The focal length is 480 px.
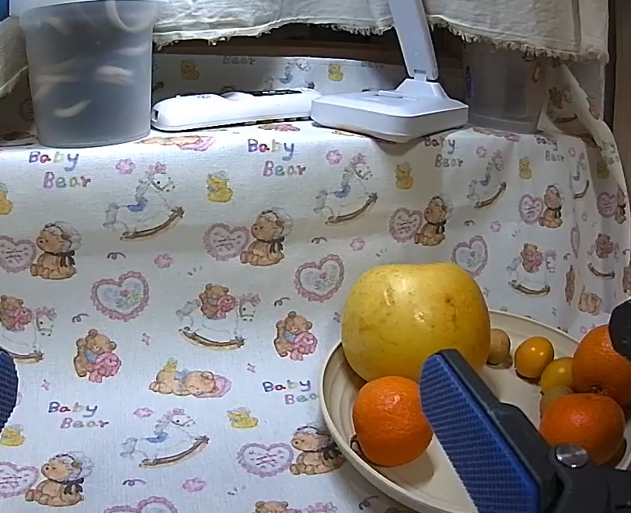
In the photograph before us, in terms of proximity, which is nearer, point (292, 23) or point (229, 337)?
point (229, 337)

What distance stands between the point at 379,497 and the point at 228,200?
0.623ft

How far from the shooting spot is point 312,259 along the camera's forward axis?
0.323m

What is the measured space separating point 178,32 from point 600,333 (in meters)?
0.333

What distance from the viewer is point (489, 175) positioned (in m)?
0.368

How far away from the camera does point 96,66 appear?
24.0 cm

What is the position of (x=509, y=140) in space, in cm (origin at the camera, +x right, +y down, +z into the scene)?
(16.8, -9.2, 37.4)

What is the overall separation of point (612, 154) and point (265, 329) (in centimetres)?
36.4

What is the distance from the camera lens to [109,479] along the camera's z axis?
8.02 inches

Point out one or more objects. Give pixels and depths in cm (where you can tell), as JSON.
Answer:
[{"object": "lit desk lamp", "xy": [388, 104], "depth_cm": 32.1}, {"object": "white power strip", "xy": [233, 109], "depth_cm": 32.3}, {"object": "cream plate", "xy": [341, 415]}, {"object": "large yellow pomelo", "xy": [411, 318], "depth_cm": 24.1}, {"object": "lidded translucent tub", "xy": [89, 57], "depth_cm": 23.6}]

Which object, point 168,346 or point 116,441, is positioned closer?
point 116,441

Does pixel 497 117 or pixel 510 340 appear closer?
pixel 510 340

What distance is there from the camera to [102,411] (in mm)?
251

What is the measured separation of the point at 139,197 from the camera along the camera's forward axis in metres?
0.262

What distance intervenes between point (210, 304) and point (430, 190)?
0.580ft

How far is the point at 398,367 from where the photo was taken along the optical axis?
24.3cm

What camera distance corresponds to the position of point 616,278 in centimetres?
42.1

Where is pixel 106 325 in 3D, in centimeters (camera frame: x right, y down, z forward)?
(-13.1, 4.6, 28.0)
